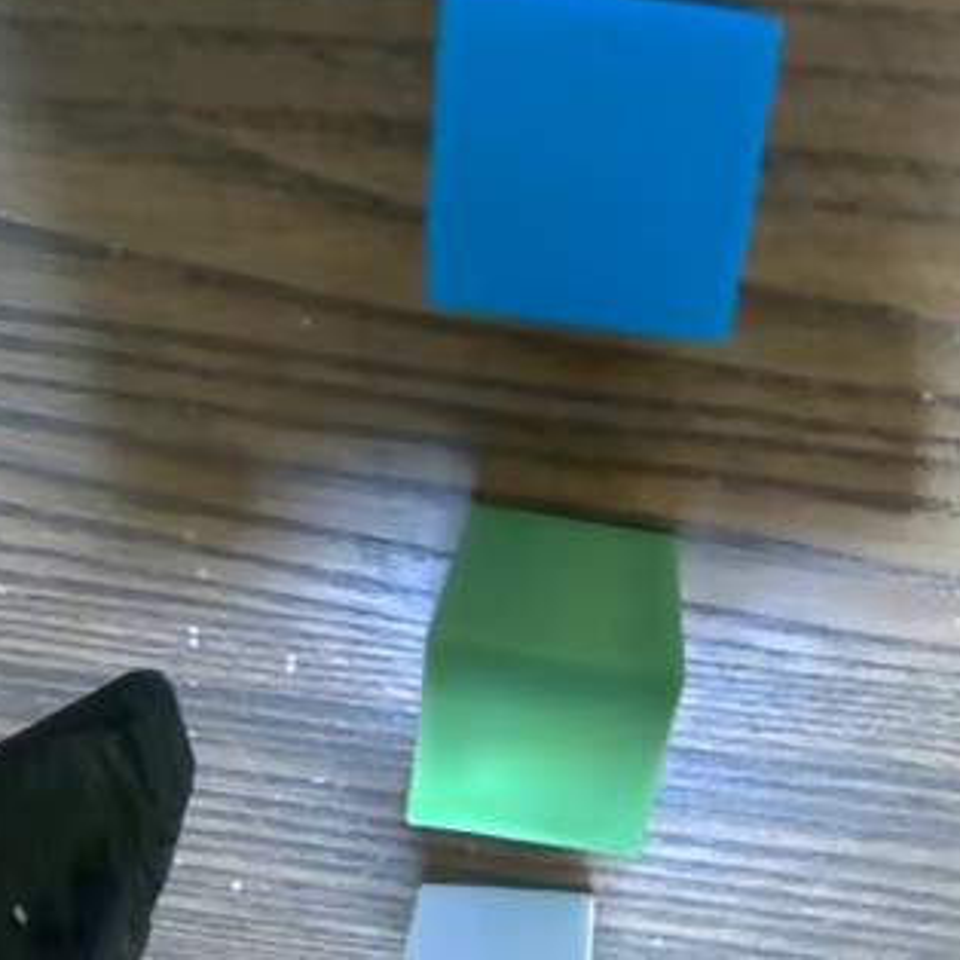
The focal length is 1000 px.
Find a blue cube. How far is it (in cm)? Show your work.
Position in the image: (600, 84)
Endpoints: (434, 138), (755, 178)
Span in pixels = sqrt((755 - 434)^2 + (178 - 138)^2) = 323 px
Actual span: about 2.6 cm
Depth = focal length * actual span / span in pixels = 1000 * 2.6 / 323 = 8.0 cm
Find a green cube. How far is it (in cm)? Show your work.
Position in the image: (551, 683)
Endpoints: (528, 839), (576, 521)
Span in pixels = sqrt((576 - 528)^2 + (839 - 521)^2) = 322 px
Actual span: about 3.5 cm
Depth = focal length * actual span / span in pixels = 1000 * 3.5 / 322 = 10.9 cm
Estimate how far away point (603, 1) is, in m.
0.08
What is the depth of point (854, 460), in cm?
11.8
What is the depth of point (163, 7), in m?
0.10
